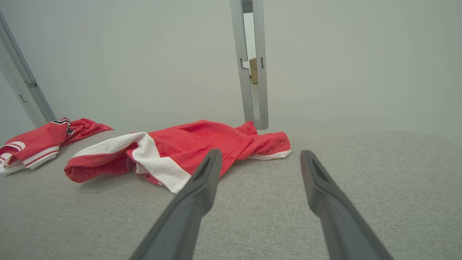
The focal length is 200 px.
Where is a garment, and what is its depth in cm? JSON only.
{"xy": [163, 154], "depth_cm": 31.1}
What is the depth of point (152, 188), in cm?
30.3
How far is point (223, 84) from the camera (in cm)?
74.6
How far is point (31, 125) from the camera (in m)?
0.821
